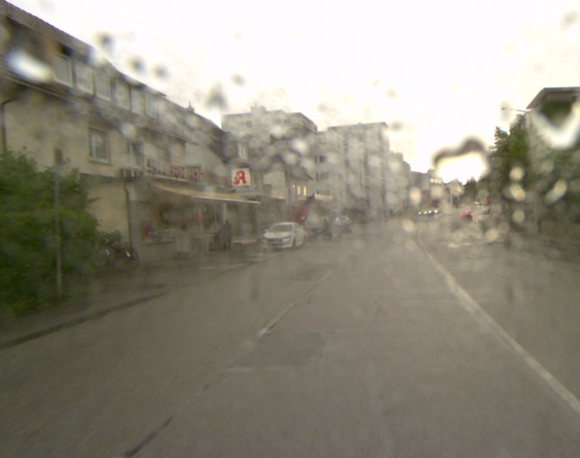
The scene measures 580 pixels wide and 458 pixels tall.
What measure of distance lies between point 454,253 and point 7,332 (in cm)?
1608

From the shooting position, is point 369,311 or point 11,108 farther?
point 11,108

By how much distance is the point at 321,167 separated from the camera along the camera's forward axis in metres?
77.9

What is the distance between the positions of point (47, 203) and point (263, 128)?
212 ft

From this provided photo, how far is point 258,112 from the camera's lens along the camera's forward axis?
246 ft

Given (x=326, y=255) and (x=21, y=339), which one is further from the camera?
(x=326, y=255)

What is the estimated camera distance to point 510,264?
594 inches

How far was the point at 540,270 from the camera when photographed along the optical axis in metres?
13.2

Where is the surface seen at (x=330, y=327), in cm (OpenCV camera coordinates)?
(71, 154, 775)

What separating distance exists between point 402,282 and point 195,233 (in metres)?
15.2

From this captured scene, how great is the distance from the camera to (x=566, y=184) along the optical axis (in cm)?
2408

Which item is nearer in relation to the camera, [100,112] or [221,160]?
[100,112]

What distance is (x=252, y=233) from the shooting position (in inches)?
1384

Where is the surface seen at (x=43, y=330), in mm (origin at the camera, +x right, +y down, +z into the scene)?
(-3726, 1596, 8647)

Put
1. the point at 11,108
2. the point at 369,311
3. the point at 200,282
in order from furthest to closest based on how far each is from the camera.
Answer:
the point at 11,108
the point at 200,282
the point at 369,311

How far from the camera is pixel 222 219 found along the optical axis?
28.8m

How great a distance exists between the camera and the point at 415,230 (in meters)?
47.4

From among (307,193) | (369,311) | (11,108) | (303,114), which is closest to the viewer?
(369,311)

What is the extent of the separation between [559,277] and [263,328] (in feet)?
26.5

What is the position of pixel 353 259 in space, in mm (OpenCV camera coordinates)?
(2759, 1223, 19820)

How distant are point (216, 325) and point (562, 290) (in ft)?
23.2

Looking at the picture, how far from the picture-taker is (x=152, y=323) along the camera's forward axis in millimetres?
9102

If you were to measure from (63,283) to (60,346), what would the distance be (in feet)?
11.3
